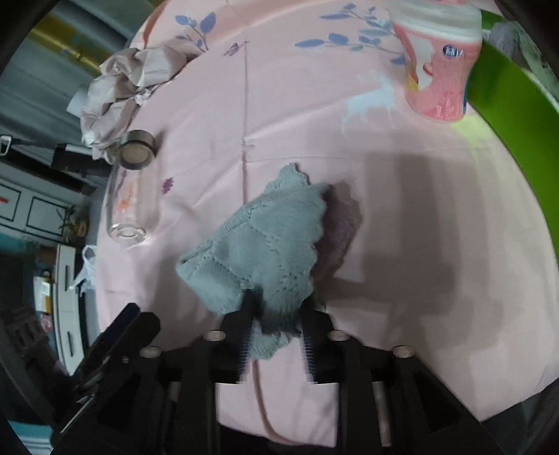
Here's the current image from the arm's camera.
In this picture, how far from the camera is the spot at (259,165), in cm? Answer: It's about 17.8 centimeters away.
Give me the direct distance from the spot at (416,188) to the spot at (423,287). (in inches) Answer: Straight line: 2.5 inches.
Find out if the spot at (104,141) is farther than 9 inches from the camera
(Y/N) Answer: Y
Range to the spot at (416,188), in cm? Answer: Roughly 11.9 centimeters.
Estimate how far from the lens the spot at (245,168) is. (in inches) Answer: Looks like 7.3 inches.
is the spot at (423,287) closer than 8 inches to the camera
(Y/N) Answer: Y
